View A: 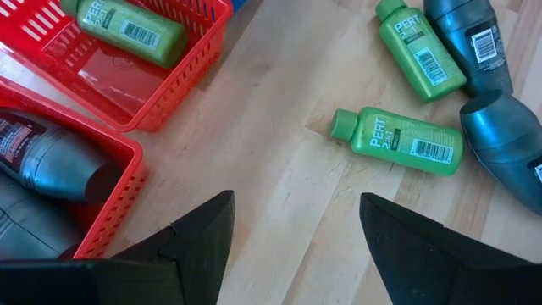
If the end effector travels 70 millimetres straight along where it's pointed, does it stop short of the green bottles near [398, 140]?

Yes.

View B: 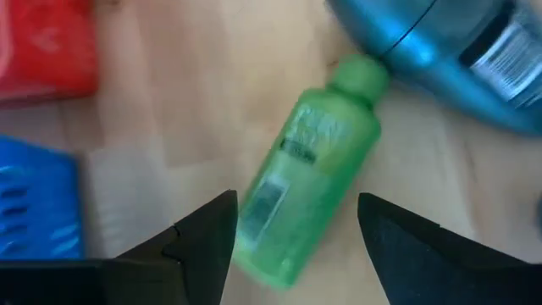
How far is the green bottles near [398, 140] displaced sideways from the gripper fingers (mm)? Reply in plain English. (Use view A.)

It comes to 84 millimetres to the right.

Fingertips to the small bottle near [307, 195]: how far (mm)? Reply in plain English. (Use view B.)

Something like 15 millimetres.

